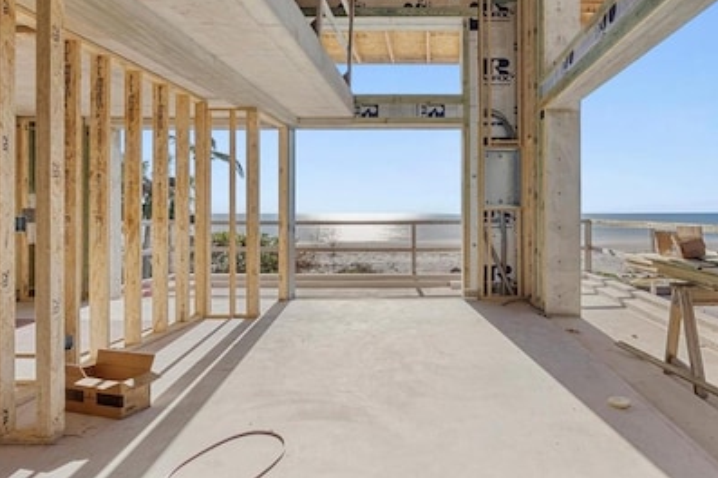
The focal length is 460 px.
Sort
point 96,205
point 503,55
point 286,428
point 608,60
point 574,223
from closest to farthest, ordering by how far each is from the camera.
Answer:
point 286,428 < point 608,60 < point 96,205 < point 574,223 < point 503,55

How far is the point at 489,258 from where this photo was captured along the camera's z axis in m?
5.95

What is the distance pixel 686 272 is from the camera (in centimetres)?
305

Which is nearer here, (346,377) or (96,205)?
(346,377)

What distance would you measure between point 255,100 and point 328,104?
2.78 ft

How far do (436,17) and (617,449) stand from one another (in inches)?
226

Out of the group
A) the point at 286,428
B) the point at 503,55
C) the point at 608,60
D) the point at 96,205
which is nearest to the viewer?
the point at 286,428

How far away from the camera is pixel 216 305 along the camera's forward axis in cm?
649

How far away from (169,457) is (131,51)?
10.2 ft

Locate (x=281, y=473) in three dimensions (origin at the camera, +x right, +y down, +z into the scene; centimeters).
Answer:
(-32, 105, 217)

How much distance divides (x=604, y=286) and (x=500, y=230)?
2.47 metres

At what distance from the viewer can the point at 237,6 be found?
3.10 metres

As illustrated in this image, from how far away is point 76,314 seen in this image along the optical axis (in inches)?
147

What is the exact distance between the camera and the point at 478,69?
5.90 meters

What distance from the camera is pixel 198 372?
3.74 metres

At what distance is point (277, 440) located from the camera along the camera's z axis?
250 cm

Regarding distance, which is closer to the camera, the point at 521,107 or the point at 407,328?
the point at 407,328

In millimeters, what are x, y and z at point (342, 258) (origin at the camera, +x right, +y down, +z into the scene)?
(-499, 817, 20724)

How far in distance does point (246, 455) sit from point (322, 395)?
75 cm

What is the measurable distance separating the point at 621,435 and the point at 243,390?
235 cm

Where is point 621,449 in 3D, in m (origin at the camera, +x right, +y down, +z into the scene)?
(1.29, 1.04, 2.05)

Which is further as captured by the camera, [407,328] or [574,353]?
[407,328]

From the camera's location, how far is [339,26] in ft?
21.7
